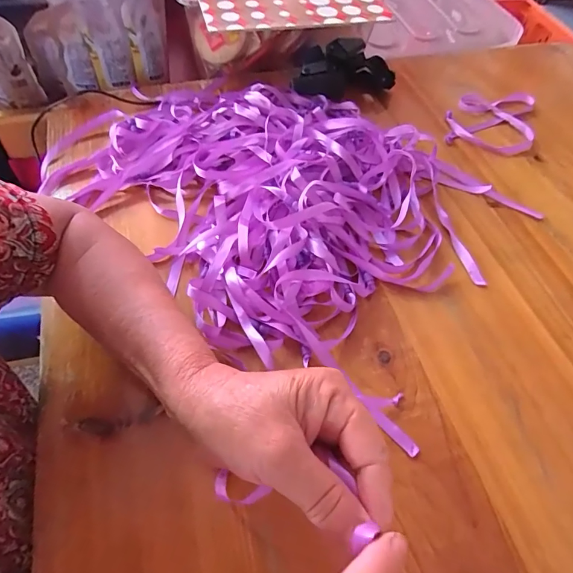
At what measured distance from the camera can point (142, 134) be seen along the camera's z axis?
1.572 ft

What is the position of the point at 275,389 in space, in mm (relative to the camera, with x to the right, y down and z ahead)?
(-5, 50, 201)

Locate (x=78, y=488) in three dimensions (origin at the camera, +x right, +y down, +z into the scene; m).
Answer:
(-0.146, 0.142, 0.288)

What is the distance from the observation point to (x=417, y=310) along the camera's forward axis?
1.237 ft

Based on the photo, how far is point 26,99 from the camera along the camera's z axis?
59.2 cm

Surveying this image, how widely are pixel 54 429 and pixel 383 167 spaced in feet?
1.289

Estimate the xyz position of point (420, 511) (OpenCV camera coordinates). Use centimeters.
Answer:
(9.2, 15.4, 28.3)

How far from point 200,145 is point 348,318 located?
0.850 ft

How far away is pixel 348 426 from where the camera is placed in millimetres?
199

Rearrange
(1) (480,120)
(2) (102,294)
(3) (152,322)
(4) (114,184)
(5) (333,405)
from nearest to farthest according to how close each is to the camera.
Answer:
(5) (333,405) → (3) (152,322) → (2) (102,294) → (4) (114,184) → (1) (480,120)

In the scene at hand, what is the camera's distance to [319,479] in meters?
0.186

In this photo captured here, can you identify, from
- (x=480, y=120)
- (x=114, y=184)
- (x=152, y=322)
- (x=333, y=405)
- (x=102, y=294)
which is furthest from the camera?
(x=480, y=120)

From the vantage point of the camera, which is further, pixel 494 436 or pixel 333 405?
pixel 494 436

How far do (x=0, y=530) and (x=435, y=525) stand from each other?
28.6 cm

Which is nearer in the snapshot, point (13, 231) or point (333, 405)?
point (333, 405)

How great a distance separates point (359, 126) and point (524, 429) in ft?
1.091

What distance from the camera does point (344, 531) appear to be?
183 millimetres

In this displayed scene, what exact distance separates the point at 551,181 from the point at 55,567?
61.3 centimetres

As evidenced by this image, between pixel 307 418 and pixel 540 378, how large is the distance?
24.8 centimetres

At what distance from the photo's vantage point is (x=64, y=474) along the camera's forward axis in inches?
11.56

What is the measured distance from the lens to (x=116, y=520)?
0.276m

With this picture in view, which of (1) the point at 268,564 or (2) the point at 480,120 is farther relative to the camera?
(2) the point at 480,120

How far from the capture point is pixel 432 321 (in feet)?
1.213
